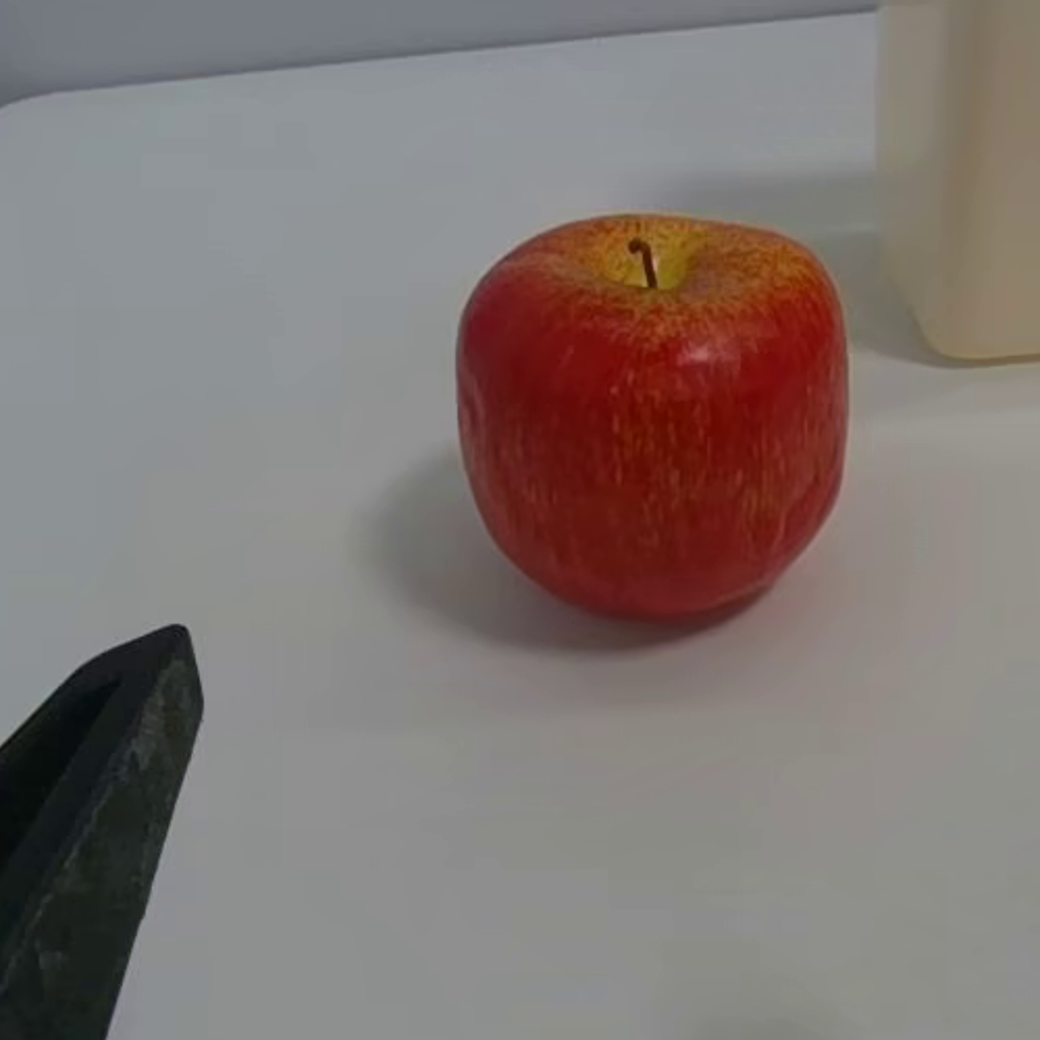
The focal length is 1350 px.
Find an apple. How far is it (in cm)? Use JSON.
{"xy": [650, 325], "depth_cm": 22.8}
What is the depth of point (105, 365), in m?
0.379
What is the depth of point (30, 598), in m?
0.298
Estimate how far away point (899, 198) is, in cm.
35.5
